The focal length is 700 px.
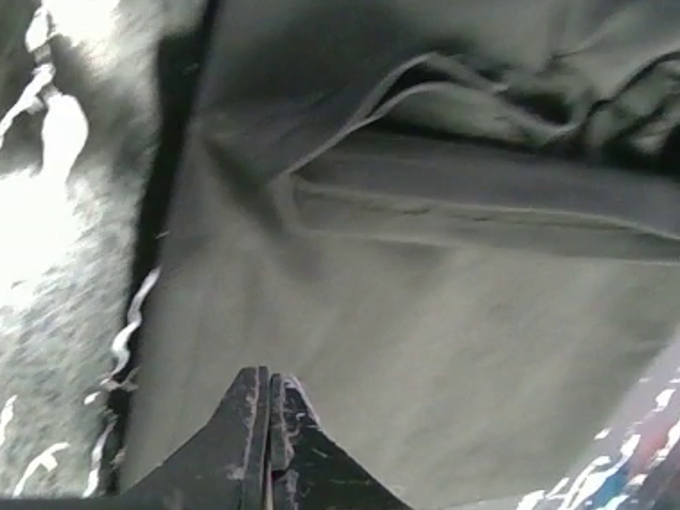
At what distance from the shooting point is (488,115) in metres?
0.189

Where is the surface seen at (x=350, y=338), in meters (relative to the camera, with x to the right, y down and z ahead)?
(0.003, 0.027, 0.228)

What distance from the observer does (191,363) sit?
207mm

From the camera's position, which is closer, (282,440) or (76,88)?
(282,440)

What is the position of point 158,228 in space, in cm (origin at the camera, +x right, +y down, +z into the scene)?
(-4.9, -0.7, 18.6)

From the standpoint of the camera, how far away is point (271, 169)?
147 mm

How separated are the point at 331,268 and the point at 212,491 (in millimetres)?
129

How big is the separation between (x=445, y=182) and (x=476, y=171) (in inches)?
0.46

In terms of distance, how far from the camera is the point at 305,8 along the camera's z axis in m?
0.167

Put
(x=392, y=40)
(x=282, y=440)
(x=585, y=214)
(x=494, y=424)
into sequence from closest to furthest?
(x=282, y=440) → (x=392, y=40) → (x=585, y=214) → (x=494, y=424)

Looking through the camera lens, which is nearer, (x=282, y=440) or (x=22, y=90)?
(x=282, y=440)

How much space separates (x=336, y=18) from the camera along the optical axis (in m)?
0.170

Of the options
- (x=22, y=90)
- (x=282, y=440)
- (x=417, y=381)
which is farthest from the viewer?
(x=417, y=381)

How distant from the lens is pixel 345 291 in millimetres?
215

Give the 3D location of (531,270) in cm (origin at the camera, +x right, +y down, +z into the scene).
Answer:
(6.6, 0.6, 24.9)

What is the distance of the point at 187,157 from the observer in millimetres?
170

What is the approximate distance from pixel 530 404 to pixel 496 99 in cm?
16.3

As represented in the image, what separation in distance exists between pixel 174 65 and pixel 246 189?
0.111 feet

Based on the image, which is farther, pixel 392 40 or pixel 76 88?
pixel 392 40

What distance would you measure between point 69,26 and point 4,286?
0.220 ft

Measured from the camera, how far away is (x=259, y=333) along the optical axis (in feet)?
0.688

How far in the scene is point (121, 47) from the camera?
159mm

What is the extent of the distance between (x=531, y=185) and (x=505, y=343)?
0.089m
